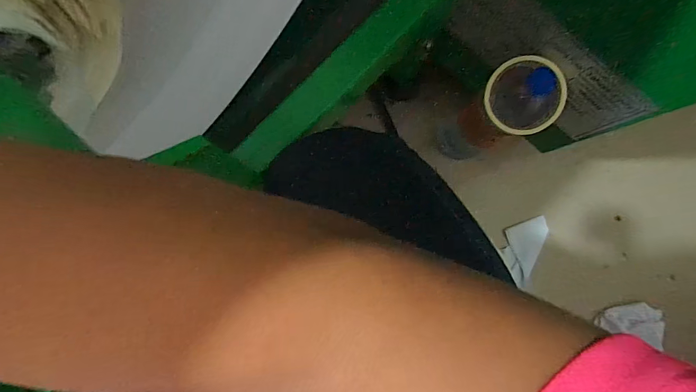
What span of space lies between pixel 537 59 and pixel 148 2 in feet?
1.393

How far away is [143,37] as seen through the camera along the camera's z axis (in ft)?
1.309

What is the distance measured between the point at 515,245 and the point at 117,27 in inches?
27.19

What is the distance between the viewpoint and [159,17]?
400 mm

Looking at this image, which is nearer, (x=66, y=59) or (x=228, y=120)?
(x=66, y=59)

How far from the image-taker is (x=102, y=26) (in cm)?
30.8

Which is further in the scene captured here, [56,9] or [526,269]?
[526,269]

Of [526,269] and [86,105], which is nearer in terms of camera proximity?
[86,105]

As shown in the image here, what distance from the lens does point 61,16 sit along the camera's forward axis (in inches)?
10.56

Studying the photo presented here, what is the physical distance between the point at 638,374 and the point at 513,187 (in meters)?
0.955

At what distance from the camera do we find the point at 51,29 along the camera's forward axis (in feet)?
0.867

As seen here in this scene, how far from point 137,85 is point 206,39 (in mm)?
86

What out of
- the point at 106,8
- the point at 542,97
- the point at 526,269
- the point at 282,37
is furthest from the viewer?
the point at 526,269

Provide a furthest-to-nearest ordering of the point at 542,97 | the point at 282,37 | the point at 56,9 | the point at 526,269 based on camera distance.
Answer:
the point at 526,269 → the point at 542,97 → the point at 282,37 → the point at 56,9

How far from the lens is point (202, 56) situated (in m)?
0.418

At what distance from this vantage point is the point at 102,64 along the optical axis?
325 mm

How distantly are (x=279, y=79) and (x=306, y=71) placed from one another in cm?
2.9

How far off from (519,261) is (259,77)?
22.98 inches

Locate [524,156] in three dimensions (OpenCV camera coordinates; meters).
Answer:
(0.436, -0.098, 0.958)

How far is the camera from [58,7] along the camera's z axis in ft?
0.868

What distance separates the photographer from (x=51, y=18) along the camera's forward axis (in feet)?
0.859

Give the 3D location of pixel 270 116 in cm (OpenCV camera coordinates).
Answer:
(-7.9, -8.2, 39.6)

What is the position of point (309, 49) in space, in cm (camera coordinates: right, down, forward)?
(-3.8, -14.6, 38.5)
